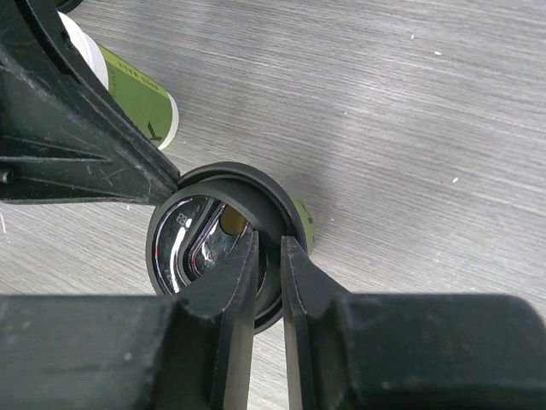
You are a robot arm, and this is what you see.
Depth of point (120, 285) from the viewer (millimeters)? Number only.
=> 322
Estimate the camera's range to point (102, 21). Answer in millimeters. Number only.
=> 319
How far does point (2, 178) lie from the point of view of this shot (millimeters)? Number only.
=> 145
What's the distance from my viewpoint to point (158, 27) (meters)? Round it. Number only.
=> 0.30
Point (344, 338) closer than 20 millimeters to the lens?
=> nope
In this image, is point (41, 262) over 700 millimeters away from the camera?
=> nope
